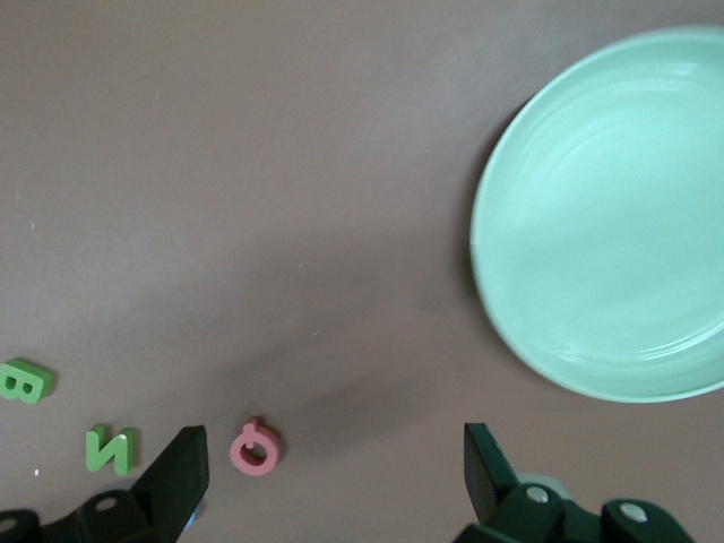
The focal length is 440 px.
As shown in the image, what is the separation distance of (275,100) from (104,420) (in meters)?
0.245

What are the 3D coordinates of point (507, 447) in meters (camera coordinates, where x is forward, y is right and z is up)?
(0.288, 0.095, -0.115)

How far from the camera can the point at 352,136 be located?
25.8 cm

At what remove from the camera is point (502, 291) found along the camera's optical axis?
253 mm

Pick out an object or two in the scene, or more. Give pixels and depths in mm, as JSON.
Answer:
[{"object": "green plate", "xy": [618, 215], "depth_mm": 254}]

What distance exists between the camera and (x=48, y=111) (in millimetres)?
265

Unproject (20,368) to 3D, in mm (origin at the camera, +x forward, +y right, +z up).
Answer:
(293, -232, -64)

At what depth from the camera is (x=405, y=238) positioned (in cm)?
26.7

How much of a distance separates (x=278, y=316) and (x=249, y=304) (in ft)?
0.066

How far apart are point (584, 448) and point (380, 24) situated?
0.293 metres

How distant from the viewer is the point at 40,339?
293 mm

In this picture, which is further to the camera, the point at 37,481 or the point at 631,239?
the point at 37,481

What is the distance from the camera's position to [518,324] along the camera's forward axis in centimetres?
25.4

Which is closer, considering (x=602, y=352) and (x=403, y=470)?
(x=602, y=352)

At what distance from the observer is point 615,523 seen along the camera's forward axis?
0.092 m

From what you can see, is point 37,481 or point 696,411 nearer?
point 696,411

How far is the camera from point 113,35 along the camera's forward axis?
255 millimetres

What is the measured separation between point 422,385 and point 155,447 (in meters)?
0.191
